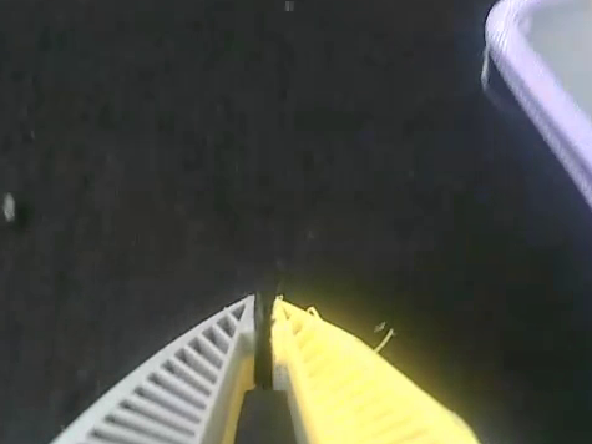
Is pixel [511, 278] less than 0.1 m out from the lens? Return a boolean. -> False
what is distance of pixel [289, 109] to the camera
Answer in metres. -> 0.224
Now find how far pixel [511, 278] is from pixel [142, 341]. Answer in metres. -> 0.133
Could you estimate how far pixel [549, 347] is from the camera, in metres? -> 0.197
